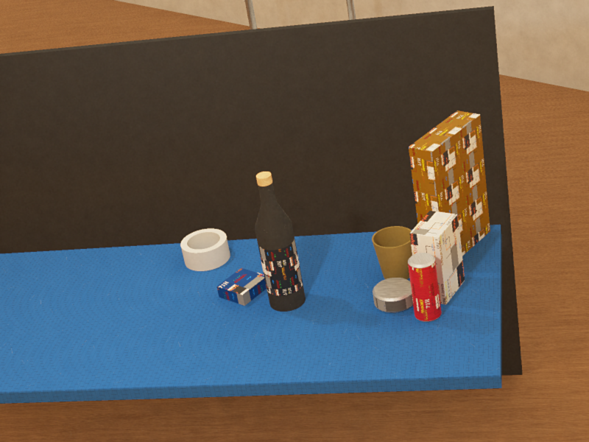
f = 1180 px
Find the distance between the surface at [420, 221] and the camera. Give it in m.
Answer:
Approx. 2.37 metres.
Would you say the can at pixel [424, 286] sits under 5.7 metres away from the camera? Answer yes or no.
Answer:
Yes.
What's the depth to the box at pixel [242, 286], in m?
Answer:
Approx. 2.51 metres.
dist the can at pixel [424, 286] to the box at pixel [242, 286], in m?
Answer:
Approx. 0.42 metres.
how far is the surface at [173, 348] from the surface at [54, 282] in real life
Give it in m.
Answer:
Approx. 0.45 metres.
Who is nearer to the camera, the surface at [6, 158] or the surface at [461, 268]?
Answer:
The surface at [461, 268].
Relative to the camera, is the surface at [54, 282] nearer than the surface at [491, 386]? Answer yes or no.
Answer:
No.
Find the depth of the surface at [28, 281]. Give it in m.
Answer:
Approx. 2.73 metres.
